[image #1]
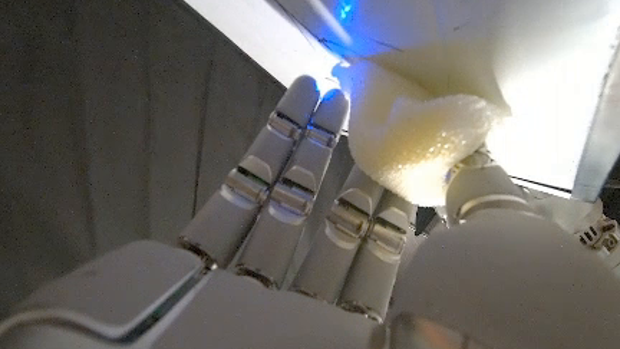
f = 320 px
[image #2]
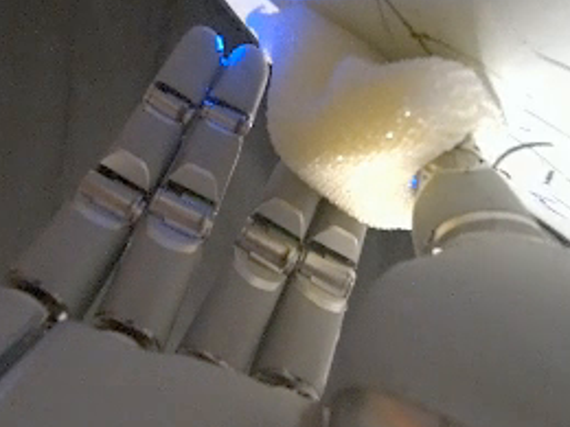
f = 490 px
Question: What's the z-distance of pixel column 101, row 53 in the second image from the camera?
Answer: 0.508 m.

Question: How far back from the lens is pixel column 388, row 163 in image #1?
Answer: 0.109 m.

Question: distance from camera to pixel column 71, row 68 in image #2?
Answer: 0.495 m.

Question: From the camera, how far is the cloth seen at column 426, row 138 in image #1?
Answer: 0.100 m.

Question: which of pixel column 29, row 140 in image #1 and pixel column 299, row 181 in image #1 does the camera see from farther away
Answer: Pixel column 29, row 140 in image #1.

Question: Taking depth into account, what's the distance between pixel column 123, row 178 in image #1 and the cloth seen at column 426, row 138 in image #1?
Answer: 0.580 m.

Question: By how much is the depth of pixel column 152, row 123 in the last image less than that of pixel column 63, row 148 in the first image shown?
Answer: 0.382 m.

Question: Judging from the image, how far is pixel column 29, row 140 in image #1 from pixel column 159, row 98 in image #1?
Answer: 0.178 m.

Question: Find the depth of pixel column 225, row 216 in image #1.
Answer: 0.096 m.

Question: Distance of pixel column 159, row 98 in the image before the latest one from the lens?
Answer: 0.547 m.

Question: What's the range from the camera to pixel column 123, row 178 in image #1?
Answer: 0.562 m.

